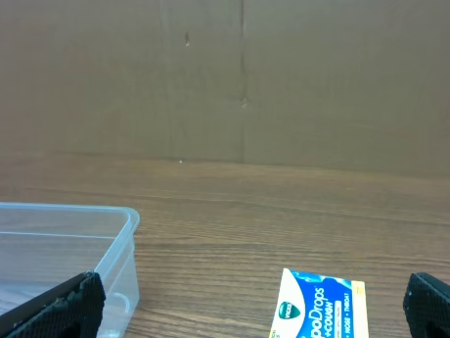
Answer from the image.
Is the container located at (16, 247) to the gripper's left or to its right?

left

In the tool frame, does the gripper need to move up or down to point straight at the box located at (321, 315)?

down

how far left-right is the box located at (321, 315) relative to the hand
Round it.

right: 6 centimetres

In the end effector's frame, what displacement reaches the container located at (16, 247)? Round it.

left: 25 centimetres, then down: 14 centimetres, then forward: 20 centimetres

